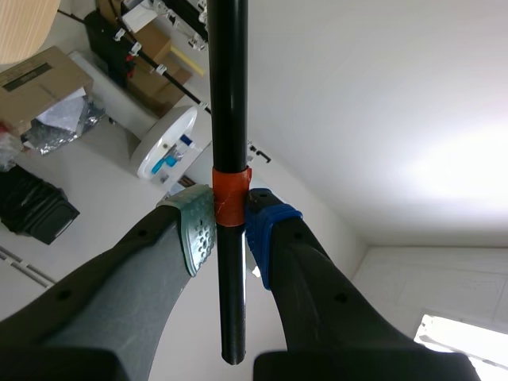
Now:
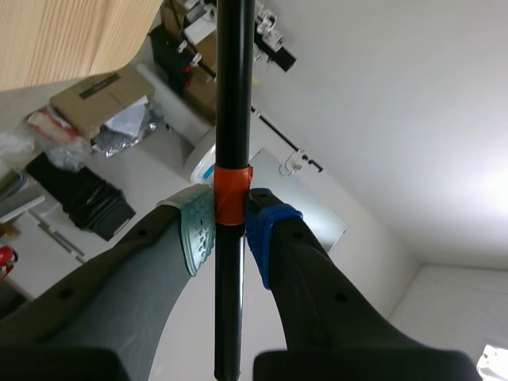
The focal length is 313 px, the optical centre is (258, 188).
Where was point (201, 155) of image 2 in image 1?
[147, 149]
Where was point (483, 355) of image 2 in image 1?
[421, 324]
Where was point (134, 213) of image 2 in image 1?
[78, 213]
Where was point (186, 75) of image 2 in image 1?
[127, 65]
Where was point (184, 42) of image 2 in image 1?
[121, 30]
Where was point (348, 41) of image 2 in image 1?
[289, 32]
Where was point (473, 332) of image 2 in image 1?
[413, 304]
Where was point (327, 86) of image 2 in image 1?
[272, 77]
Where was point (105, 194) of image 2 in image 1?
[43, 194]
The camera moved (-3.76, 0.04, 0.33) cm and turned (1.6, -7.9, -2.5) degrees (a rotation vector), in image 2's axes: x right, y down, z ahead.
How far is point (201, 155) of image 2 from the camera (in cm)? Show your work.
Same point in image 1: (147, 149)
Lens distortion: small
Corrected for the turn = (147, 149) rotated by (-1.6, 7.9, 2.5) degrees = (195, 155)
Shift in x = 195 − 201 = -6 px, too small to triangulate
Depth by eye ≈ 196.9 cm
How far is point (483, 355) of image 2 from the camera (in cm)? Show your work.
Same point in image 1: (421, 324)
Lens distortion: small
Corrected for the turn = (421, 324) rotated by (-1.6, 7.9, 2.5) degrees = (476, 356)
Shift in x = 476 − 483 = -7 px, too small to triangulate
Depth by eye ≈ 157.8 cm
